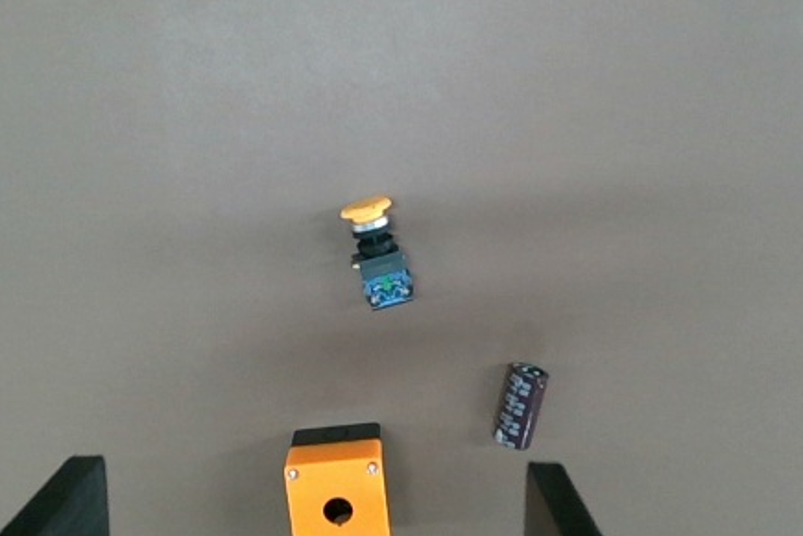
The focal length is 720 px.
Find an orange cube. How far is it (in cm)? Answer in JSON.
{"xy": [336, 494], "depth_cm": 52.3}
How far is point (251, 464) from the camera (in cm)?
58.5
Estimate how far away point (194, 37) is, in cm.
53.4
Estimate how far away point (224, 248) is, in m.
0.558
